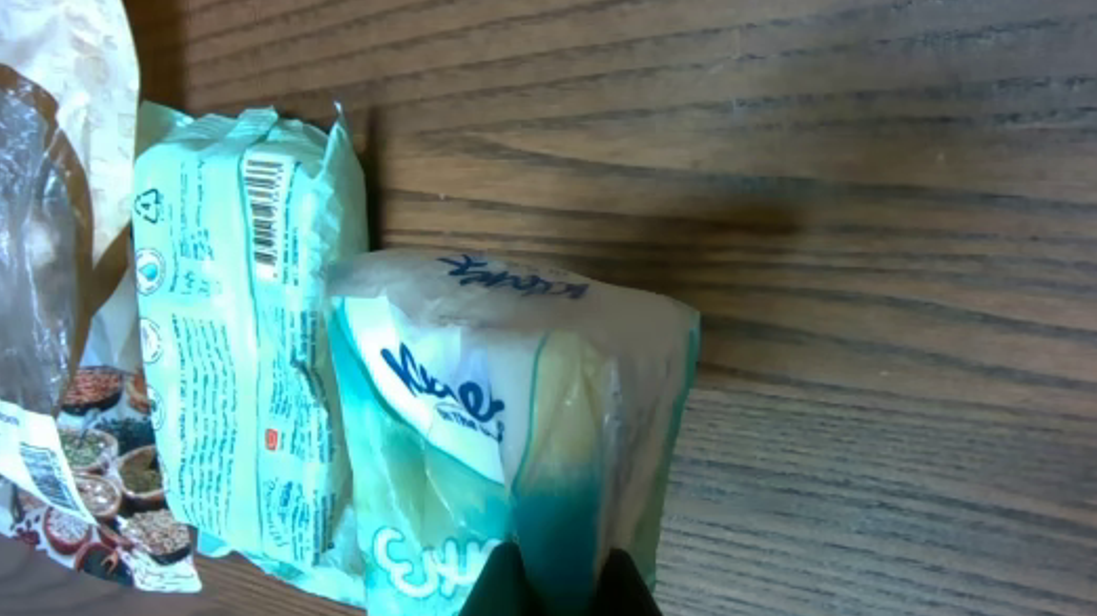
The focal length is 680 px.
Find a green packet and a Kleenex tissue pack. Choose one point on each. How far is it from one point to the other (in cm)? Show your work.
Green packet: at (249, 181), depth: about 15.9 cm
Kleenex tissue pack: at (515, 366), depth: about 8.7 cm
Gap in the image plane: about 8.0 cm
Depth gap = 15.9 - 8.7 = 7.2 cm
Distance = sqrt(gap in the image plane^2 + depth gap^2) = sqrt(8.0^2 + 7.2^2) = 10.8 cm
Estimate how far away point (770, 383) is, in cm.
14.8
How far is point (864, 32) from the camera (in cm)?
12.4
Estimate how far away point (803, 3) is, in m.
0.127
